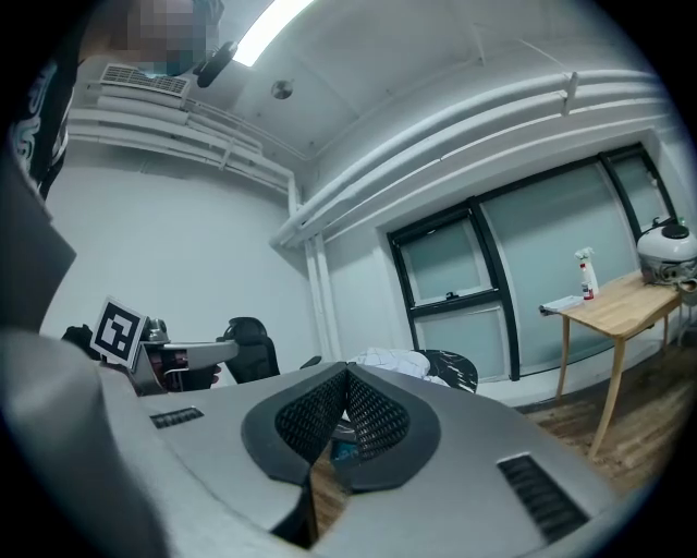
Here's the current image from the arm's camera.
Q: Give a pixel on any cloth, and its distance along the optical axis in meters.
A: <391, 361>, 0.59 m
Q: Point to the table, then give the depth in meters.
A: <459, 368>, 0.56 m
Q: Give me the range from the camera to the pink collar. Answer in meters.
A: I can't spot any pink collar.
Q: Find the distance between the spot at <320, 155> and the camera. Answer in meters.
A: 1.93 m
